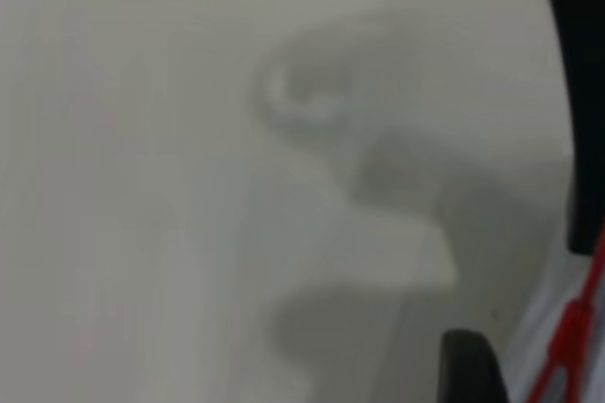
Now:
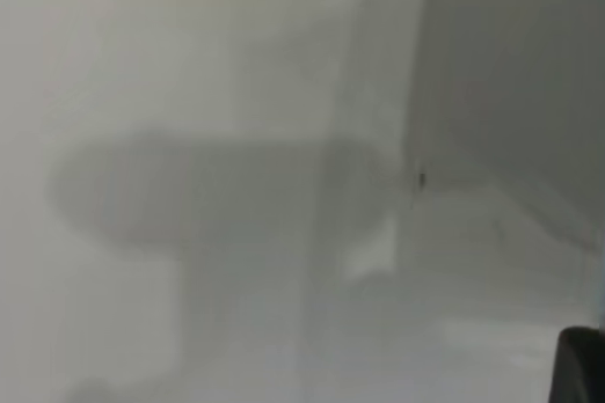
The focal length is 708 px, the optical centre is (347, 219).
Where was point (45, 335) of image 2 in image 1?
out of view
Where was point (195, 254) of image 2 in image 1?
out of view
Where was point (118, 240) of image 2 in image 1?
out of view
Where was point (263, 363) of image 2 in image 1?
out of view
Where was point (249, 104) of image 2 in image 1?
out of view
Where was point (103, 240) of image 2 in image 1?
out of view
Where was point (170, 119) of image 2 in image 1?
out of view
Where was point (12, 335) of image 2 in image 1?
out of view
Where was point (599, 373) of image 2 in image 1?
on the gripper
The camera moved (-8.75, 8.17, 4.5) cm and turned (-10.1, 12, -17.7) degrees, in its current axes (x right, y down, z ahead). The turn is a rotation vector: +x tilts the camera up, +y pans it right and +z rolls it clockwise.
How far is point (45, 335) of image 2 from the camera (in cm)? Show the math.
Match in image 1: out of view, so can't triangulate
Depth by eye ~ 19.9 cm
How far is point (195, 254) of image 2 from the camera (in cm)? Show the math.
Match in image 1: out of view, so can't triangulate
Depth by eye ~ 20.5 cm
